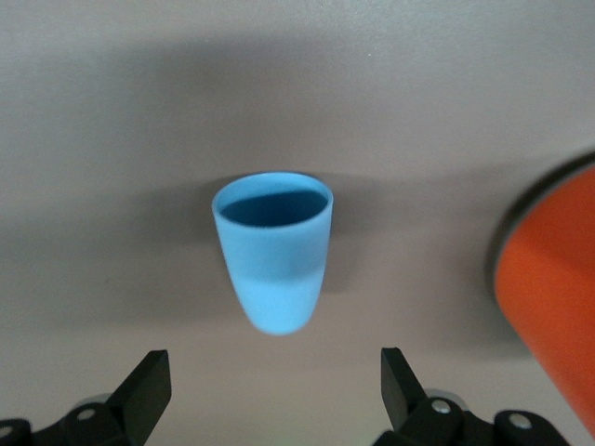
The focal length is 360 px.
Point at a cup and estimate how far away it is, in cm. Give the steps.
Pixel: (271, 214)
Edges: (259, 329), (275, 172)
Size in the image = √((275 - 259)² + (329 - 172)²) = 158 px
Physical size ≈ 11.8 cm
Depth = focal length · physical size / size in the image = 360 · 11.8 / 158 = 26.9 cm
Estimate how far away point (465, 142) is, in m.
0.25
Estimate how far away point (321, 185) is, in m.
0.27
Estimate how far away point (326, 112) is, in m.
0.24
